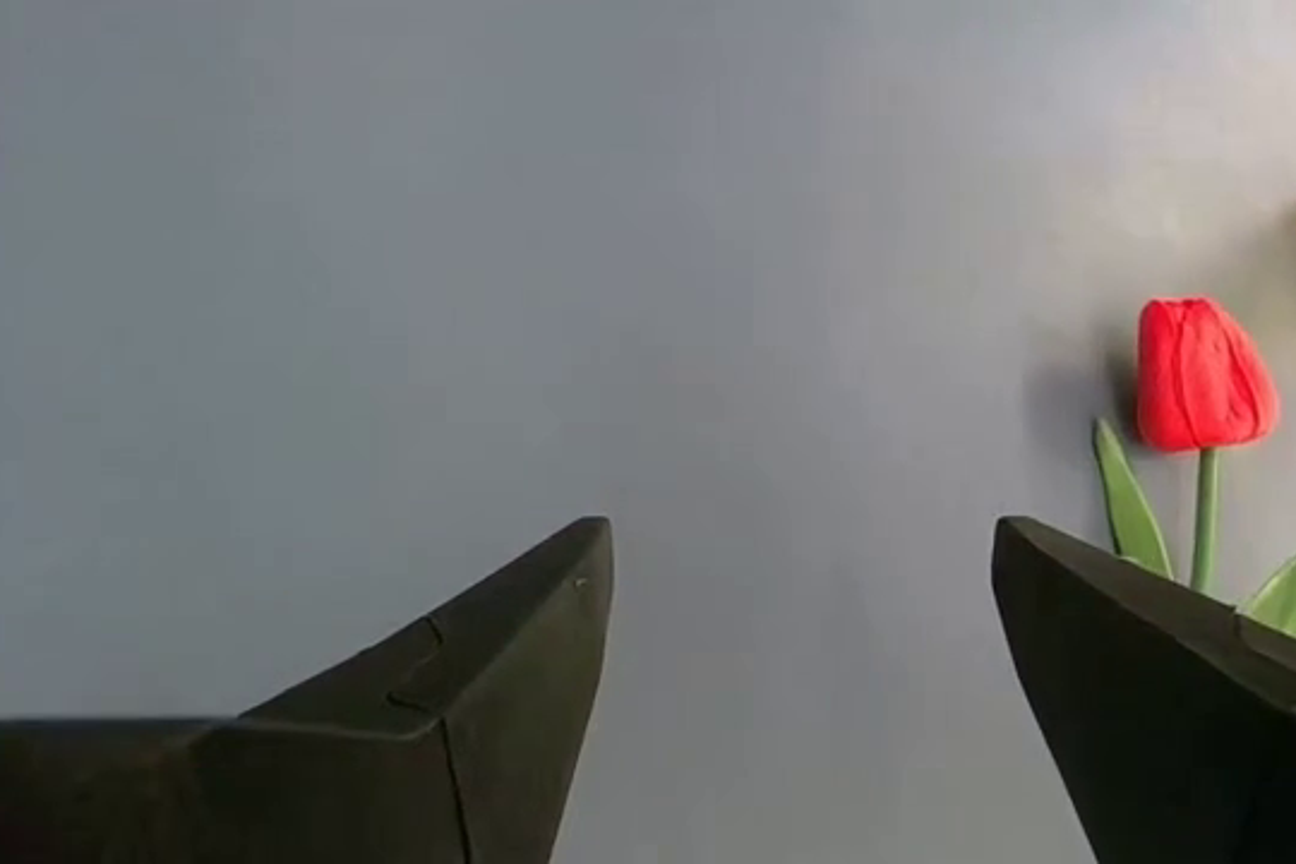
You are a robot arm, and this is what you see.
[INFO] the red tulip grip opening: 3.4 centimeters
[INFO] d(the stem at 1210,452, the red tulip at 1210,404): 2.3 centimeters
